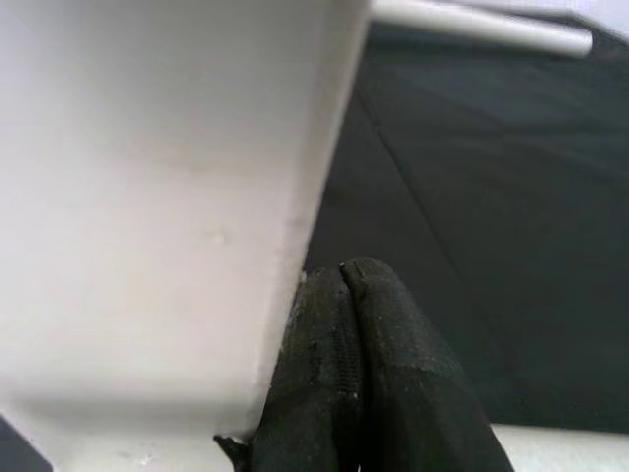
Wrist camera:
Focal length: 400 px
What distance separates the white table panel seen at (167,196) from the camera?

It's roughly 1.8 in from the lens.

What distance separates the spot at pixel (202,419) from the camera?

It's roughly 2.4 in from the lens.

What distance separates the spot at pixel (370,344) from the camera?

It's roughly 2.7 in from the lens.

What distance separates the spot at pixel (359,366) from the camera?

It's roughly 2.6 in from the lens.

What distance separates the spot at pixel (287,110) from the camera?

It's roughly 1.7 in from the lens.

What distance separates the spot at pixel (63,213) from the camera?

It's roughly 1.8 in from the lens.

